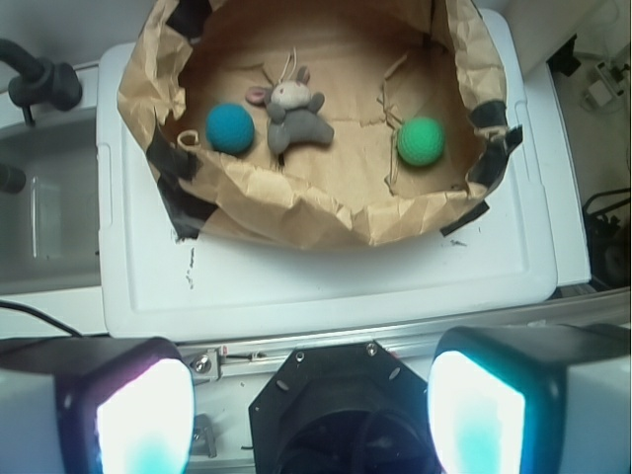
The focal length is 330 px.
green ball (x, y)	[422, 141]
